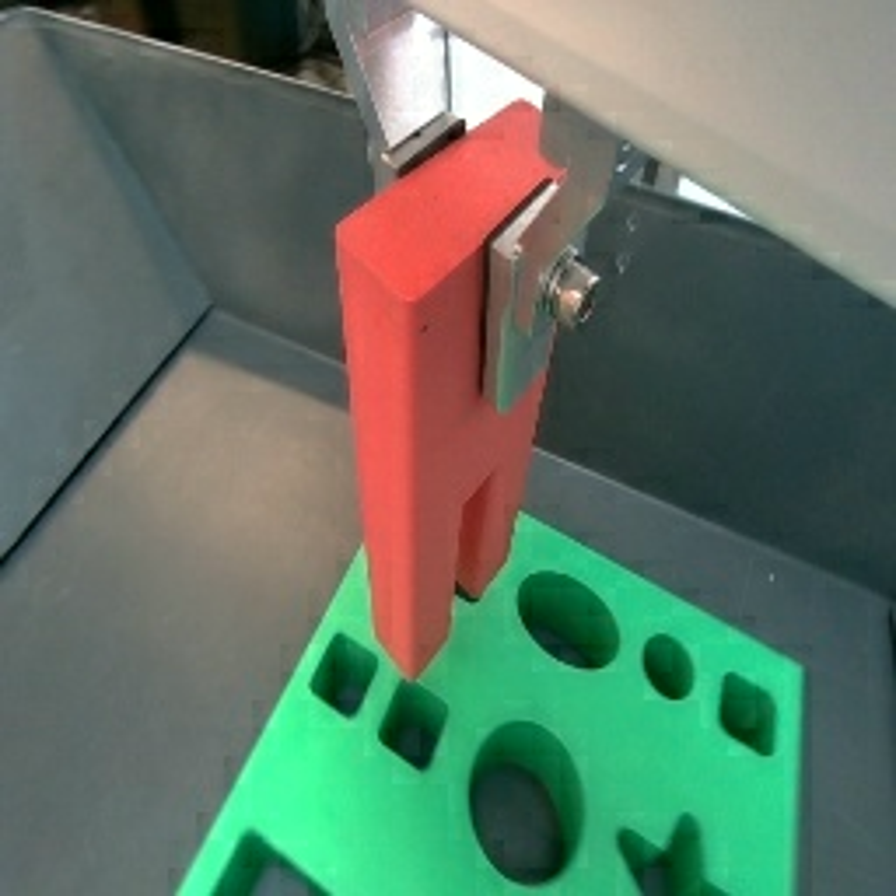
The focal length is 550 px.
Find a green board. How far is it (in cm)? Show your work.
Position in the image: (659, 740)
Opposite edges: (278, 707), (799, 707)
Size in pixels = 799 - 278 = 521 px
True size ≈ 25.5 cm
Distance = focal length * true size / size in pixels = 550 * 25.5 / 521 = 26.9 cm
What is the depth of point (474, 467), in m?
0.161
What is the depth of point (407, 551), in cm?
15.8
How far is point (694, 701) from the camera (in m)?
0.267
